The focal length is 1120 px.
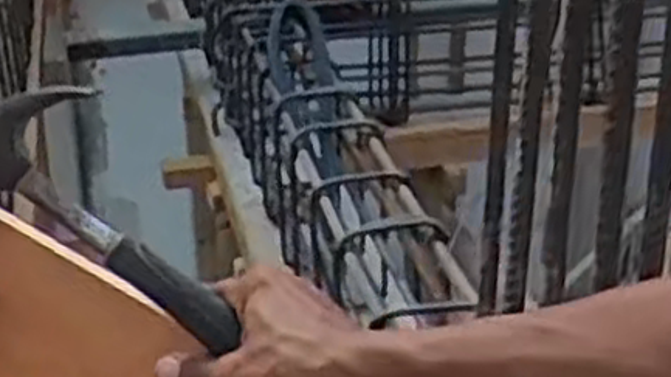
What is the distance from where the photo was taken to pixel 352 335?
0.517 m

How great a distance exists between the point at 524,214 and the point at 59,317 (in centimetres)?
27.2

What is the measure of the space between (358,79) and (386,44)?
8.2 cm

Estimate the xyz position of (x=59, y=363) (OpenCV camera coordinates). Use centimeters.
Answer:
(-15.0, 9.5, 60.6)

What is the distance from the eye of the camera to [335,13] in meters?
1.823

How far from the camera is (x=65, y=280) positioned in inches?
23.43

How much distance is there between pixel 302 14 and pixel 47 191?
3.530 ft

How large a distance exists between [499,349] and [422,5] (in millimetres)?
1547

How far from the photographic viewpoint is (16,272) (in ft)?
1.939

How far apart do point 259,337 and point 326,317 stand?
0.110 ft

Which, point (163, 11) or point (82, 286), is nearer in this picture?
point (82, 286)

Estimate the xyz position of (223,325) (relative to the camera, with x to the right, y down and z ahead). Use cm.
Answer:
(-5.6, 6.9, 56.7)

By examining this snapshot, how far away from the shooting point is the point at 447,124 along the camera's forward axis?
6.241ft

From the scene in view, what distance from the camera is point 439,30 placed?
6.451ft

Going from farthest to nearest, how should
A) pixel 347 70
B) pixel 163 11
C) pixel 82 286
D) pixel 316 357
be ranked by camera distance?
pixel 163 11 → pixel 347 70 → pixel 82 286 → pixel 316 357

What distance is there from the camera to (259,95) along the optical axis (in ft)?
5.784

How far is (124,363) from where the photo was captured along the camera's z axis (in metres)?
0.609

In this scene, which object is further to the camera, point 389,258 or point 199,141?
point 199,141

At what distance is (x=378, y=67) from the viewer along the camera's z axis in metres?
1.920

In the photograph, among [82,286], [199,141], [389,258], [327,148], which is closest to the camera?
[82,286]

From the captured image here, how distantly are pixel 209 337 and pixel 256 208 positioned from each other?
3.534 ft

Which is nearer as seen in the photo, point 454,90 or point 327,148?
point 327,148

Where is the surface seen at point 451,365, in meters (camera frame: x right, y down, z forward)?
(0.049, 0.074, 0.478)
